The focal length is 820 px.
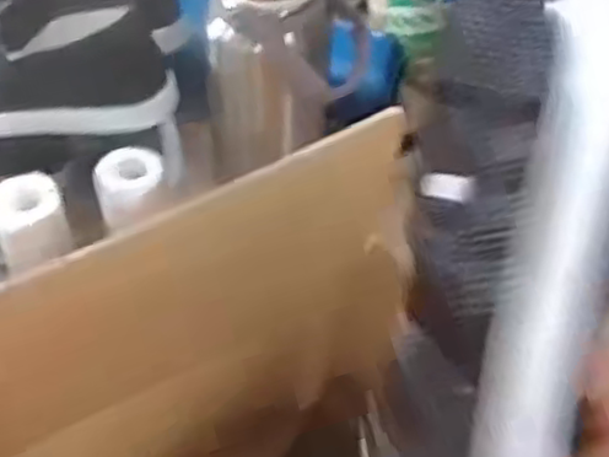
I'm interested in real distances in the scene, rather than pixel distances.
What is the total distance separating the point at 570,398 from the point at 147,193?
42.3 centimetres

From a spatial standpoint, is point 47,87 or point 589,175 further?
point 47,87

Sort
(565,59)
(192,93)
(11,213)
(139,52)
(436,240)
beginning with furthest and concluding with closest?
(192,93)
(139,52)
(11,213)
(436,240)
(565,59)

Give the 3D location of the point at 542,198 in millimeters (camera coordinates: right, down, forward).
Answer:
(53, -7, 184)

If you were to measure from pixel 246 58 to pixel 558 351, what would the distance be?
463 mm

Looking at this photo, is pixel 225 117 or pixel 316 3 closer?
pixel 316 3

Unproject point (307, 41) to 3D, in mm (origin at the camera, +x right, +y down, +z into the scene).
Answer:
(2, -140, 612)

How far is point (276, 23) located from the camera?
601mm

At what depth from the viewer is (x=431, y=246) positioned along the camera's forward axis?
24.5 centimetres

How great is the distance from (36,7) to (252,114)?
214 mm

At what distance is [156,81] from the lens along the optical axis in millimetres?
652

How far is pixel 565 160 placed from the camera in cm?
18.0

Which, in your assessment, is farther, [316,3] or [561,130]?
[316,3]

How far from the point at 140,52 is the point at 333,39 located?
14.9cm

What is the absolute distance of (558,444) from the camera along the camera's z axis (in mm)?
201

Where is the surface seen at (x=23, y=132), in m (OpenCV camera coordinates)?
(-0.229, -0.079, 0.669)

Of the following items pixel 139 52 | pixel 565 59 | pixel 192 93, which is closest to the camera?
pixel 565 59

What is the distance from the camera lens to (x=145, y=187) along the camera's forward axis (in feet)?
1.908

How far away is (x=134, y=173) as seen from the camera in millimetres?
598

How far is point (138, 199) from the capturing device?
574 millimetres

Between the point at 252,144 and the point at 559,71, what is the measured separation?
0.511m

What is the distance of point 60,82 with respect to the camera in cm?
65.5
